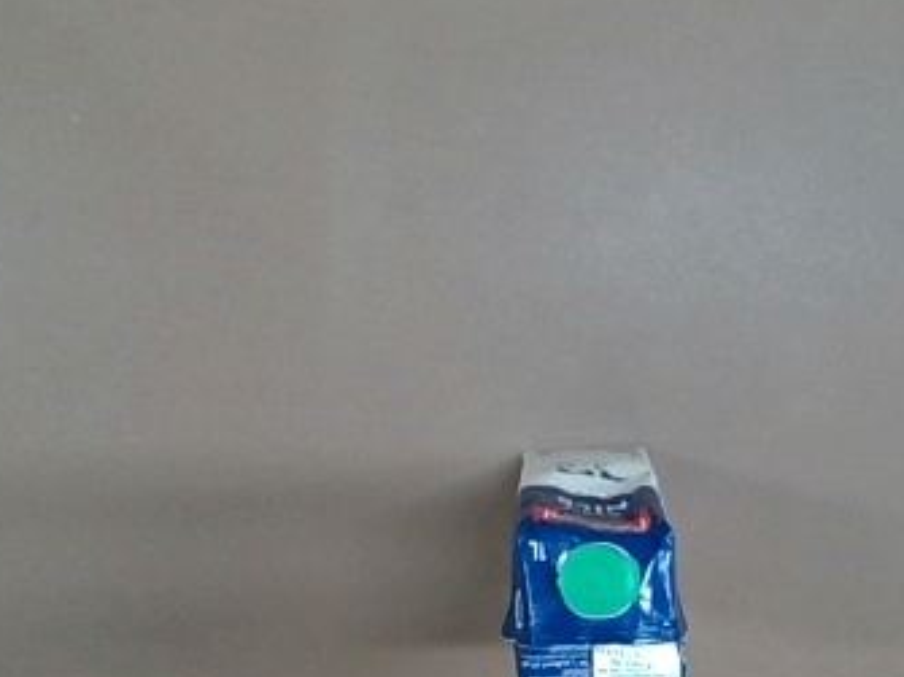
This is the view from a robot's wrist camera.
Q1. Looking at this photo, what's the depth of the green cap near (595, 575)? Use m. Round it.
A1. ~0.44 meters

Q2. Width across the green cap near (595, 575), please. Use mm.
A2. ~34 millimeters

